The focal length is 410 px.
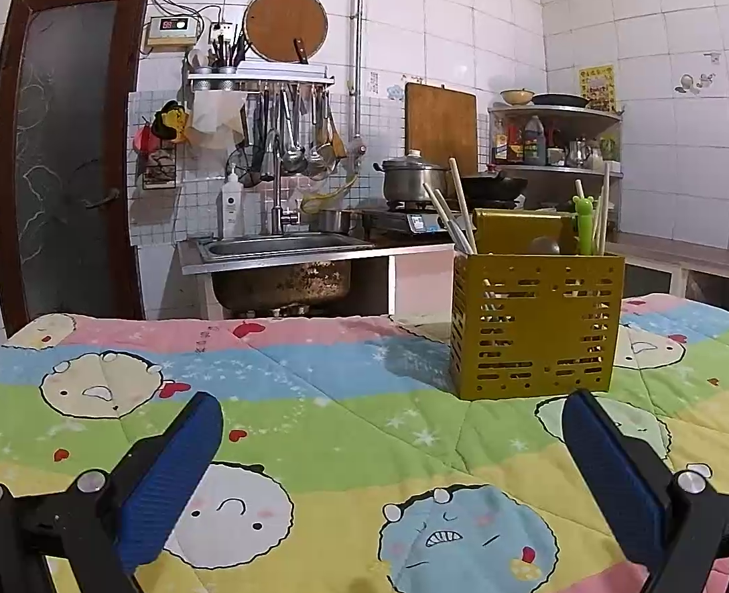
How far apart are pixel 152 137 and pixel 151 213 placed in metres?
0.298

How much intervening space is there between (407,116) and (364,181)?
0.389 metres

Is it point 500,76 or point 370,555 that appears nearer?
point 370,555

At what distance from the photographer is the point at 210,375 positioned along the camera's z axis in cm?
38.5

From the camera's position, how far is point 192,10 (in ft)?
4.163

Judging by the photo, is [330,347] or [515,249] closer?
[515,249]

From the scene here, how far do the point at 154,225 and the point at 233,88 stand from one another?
1.979 feet

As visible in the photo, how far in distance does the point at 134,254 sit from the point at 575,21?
267.7cm

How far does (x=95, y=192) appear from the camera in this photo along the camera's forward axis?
1.321 m

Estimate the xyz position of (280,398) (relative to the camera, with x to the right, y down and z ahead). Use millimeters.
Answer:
(-74, 89, 351)

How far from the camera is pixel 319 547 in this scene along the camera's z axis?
192 mm

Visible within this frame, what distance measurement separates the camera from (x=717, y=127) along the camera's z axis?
1301 mm

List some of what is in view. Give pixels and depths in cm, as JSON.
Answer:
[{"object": "quilt", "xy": [322, 428], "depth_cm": 30.8}, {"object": "rack", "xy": [289, 77], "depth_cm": 146.8}]

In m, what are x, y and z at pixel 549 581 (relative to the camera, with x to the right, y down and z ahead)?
(0.088, 0.143, 0.154)

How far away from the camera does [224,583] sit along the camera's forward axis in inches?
6.34

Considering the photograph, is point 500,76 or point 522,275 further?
point 500,76

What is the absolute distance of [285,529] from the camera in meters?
0.204

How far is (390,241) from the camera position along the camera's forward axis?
135.7 centimetres
